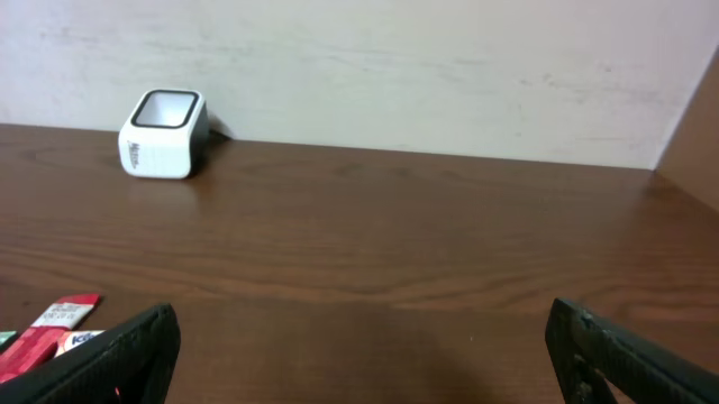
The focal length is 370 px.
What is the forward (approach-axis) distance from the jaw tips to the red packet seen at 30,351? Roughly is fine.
0.11 meters
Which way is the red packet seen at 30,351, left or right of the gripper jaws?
left
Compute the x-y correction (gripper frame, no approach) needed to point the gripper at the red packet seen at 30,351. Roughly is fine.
0.22 meters to the left, 0.13 meters down
